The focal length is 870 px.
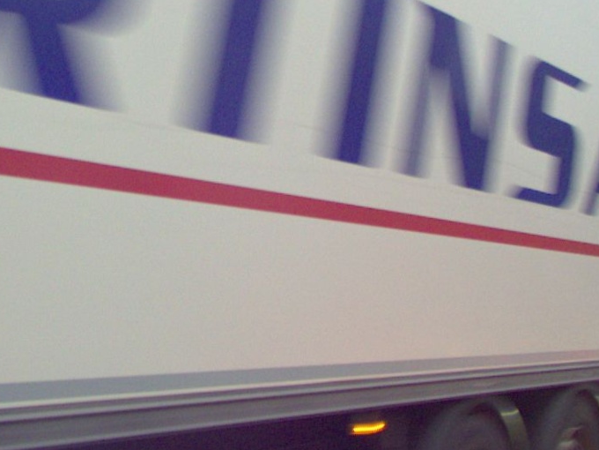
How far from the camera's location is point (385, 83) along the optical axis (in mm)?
3811

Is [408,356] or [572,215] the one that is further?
[572,215]

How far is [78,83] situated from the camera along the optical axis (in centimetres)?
248

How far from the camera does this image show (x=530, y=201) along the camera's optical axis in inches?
193

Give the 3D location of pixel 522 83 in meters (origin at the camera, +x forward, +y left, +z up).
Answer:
(4.89, -1.09, 0.67)

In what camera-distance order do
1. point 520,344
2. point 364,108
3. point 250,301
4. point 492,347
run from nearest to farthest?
point 250,301
point 364,108
point 492,347
point 520,344

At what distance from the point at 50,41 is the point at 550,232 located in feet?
11.2

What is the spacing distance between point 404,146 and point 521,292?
50.8 inches

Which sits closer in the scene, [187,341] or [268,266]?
[187,341]

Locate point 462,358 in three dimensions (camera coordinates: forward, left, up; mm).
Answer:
(4223, -713, -591)

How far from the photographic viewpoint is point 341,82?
11.7ft

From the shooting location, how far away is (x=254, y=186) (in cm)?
313

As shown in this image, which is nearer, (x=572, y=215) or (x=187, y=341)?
(x=187, y=341)

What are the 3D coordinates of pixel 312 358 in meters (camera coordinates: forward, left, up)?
(3.20, -0.04, -0.46)

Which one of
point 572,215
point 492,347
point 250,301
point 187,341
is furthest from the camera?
point 572,215

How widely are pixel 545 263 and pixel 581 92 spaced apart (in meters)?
1.06

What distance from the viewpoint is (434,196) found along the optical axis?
162 inches

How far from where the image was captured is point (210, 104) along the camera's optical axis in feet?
9.74

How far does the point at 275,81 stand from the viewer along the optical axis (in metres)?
3.20

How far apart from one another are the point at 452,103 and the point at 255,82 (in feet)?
4.57

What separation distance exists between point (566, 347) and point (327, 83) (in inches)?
97.9

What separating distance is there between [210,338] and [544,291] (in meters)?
2.67

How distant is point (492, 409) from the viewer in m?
5.15
